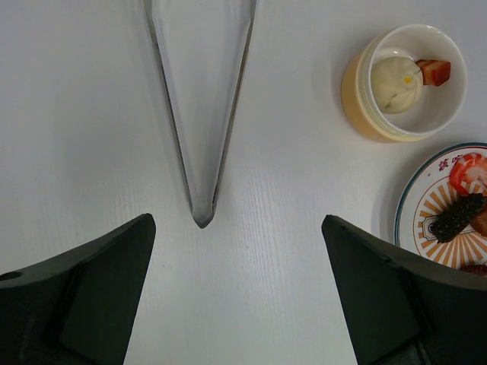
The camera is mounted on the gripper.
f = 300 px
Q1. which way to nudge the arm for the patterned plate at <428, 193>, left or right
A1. Should be right.

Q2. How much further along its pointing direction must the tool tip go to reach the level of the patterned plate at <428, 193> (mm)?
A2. It's 140 mm.

